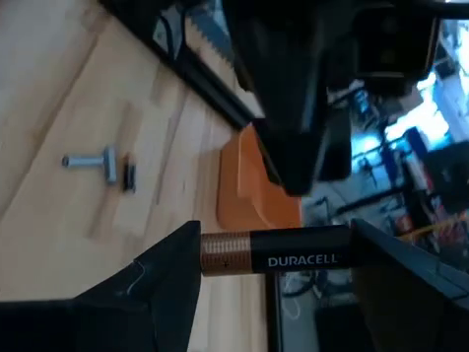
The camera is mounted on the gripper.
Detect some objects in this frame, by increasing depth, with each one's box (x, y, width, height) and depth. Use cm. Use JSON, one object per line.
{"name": "metal bolt", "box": [62, 146, 55, 38], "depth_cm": 35.5}
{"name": "orange plastic bin", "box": [217, 125, 85, 106], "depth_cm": 44.7}

